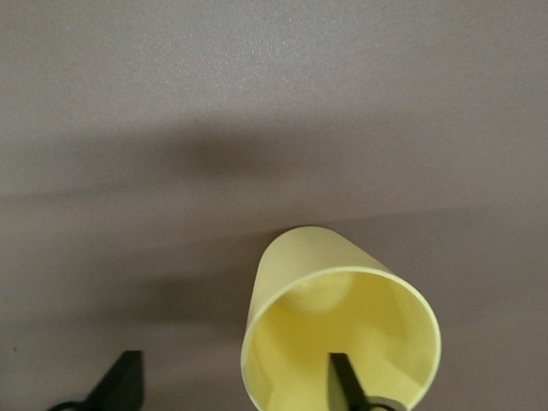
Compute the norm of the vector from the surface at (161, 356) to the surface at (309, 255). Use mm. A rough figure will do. It comes to 128 mm.
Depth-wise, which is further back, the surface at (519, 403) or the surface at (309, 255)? The surface at (519, 403) is more distant.
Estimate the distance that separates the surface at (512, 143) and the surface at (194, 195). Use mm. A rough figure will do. About 176 mm.
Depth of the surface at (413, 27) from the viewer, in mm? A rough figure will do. It's 200 mm away.
